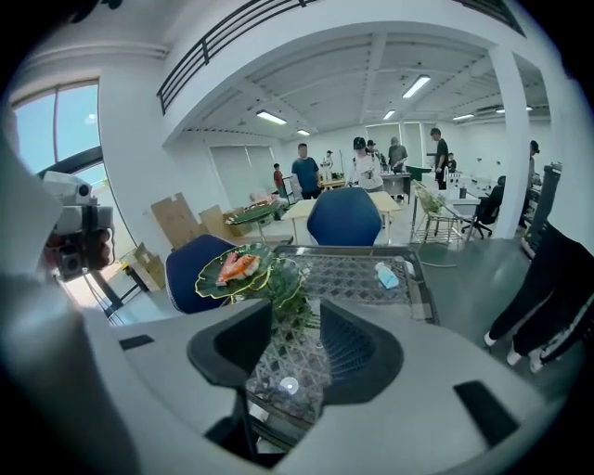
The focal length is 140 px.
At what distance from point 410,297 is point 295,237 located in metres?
1.741

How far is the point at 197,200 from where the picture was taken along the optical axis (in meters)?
2.850

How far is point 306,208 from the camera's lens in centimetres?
193.7

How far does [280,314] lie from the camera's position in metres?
0.376

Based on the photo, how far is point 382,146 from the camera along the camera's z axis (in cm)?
484.4

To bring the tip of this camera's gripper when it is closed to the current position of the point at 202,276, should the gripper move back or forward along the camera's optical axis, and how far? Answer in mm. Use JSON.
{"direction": "forward", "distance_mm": 205}

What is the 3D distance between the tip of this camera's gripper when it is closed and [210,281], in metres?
0.288

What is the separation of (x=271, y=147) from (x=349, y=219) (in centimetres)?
660.3

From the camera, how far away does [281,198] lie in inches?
195.74

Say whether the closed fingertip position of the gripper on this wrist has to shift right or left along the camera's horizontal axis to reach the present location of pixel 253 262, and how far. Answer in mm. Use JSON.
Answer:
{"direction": "left", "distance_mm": 85}

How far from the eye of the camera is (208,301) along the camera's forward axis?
60.6 centimetres

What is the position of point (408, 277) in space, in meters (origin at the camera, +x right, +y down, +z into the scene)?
(0.354, 0.136, 0.356)

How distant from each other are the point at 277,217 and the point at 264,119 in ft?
9.700

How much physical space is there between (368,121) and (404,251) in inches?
269.59

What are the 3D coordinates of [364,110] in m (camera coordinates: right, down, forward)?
(2.229, -3.989, 3.373)

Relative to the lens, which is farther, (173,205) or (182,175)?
(182,175)

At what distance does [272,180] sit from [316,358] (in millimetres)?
6340

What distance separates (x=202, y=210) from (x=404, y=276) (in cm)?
373.9

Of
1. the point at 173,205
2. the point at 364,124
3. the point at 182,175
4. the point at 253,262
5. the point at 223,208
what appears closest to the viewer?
the point at 253,262

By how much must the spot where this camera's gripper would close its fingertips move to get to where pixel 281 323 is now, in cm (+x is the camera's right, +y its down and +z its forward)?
(-3.1, 19.6, 24.5)

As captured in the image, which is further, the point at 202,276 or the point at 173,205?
the point at 173,205

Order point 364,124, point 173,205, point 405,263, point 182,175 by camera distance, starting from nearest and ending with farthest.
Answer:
point 405,263
point 173,205
point 182,175
point 364,124

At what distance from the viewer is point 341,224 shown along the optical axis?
2.708 feet

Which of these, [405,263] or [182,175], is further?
[182,175]

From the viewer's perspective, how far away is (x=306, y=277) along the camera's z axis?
0.495 m

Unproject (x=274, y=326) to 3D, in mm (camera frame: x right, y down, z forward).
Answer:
(-58, 256, 347)

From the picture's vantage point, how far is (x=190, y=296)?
0.538 m
